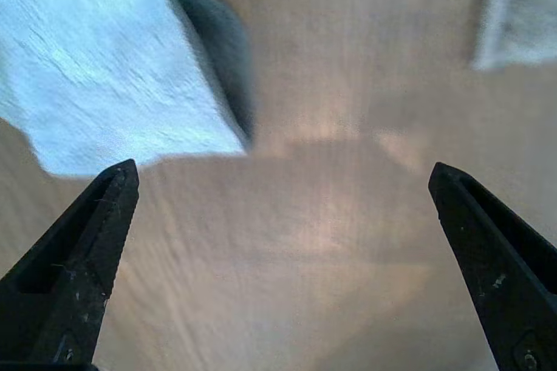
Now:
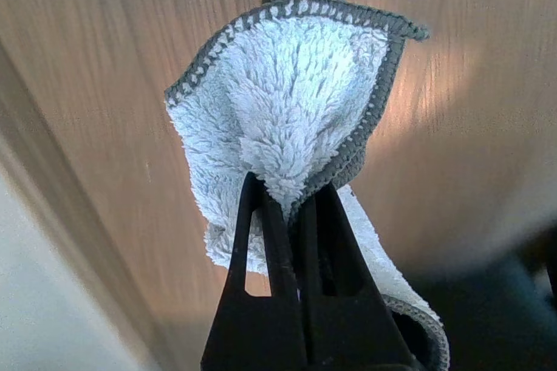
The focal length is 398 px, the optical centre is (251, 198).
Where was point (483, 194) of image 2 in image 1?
[448, 362]
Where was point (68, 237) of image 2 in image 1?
out of view
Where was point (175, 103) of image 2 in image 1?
moved
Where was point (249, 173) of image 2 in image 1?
moved
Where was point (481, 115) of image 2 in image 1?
[435, 310]
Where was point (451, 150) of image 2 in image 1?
[410, 335]
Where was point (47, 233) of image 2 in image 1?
out of view
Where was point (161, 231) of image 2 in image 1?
out of view
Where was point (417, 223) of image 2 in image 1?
out of view
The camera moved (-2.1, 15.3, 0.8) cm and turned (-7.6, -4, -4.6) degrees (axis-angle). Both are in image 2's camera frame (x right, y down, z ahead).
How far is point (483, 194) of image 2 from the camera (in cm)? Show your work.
Match in image 1: (448, 362)
Lens distortion: small
Corrected for the turn = (448, 362) rotated by (7.6, 4, 4.6) degrees = (462, 324)
Disparity in y = 324 - 194 = 130 px
Pixels from centre = 324 - 198 = 126 px
Depth = (focal length * move down - pixels from centre * move ahead) / disparity = (398 * 15.3 - 126 * 0.8) / 130 = (6089.4 - 100.8) / 130 = 5988.6 / 130 = 46.1 cm
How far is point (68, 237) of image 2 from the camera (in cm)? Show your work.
Match in image 1: out of view, so can't triangulate
Depth by eye ≈ 45.3 cm
